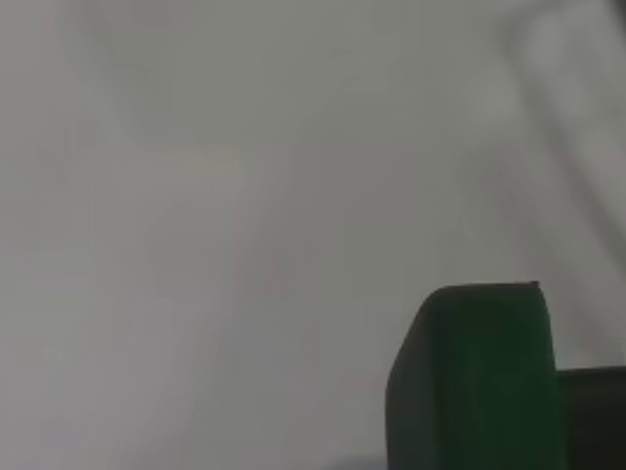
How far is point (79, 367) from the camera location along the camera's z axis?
1.049 feet

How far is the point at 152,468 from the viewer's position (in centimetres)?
30.9

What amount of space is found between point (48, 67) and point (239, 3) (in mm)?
50

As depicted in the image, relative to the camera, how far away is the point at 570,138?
323 mm

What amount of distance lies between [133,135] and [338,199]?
5.3 centimetres

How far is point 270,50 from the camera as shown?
0.342 meters

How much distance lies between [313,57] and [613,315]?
0.090m

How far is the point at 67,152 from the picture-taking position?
341 mm

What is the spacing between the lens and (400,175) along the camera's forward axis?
1.067 feet

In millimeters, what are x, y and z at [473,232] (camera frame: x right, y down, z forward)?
(35, -1, 318)

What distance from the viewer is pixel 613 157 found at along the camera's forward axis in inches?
12.58

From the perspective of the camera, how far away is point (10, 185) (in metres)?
0.340

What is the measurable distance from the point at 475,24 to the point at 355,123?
3.7 centimetres

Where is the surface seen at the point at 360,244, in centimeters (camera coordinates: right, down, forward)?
(1.0, 0.2, 32.1)

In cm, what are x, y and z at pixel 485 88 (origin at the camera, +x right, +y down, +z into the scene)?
(3.9, -3.3, 33.0)

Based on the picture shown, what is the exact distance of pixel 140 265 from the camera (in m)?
0.327

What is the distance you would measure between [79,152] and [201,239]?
3.9 cm

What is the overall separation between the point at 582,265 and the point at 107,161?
0.362ft
